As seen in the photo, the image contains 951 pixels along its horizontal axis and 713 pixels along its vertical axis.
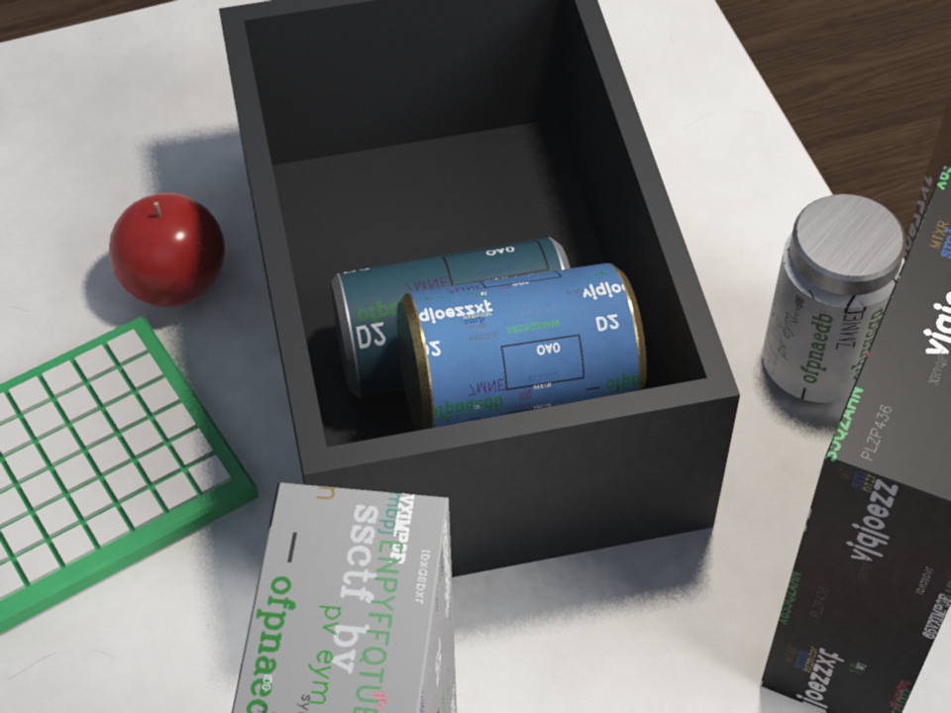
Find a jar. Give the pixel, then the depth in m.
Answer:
(831, 295), 0.875 m

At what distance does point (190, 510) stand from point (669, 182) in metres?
0.343

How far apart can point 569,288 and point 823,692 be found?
22.4 cm

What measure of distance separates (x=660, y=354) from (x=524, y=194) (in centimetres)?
17.2

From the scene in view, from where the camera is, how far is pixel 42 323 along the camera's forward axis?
98.5 centimetres

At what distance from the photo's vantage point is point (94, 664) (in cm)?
86.6

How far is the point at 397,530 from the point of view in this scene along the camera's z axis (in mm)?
596

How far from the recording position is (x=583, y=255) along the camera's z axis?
1006 millimetres

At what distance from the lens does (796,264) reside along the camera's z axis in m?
0.879

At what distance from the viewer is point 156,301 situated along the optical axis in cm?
96.6

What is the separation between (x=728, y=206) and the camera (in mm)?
1030

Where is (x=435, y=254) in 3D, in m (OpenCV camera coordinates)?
(-0.023, -0.058, 1.008)

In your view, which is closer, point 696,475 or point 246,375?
point 696,475

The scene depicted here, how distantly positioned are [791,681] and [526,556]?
143 mm

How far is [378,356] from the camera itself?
906 millimetres

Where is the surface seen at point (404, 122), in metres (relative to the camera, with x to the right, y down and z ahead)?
(-0.041, -0.137, 1.041)

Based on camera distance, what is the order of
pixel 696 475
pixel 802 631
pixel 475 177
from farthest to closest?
pixel 475 177 > pixel 696 475 > pixel 802 631

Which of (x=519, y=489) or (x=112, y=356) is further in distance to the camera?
(x=112, y=356)
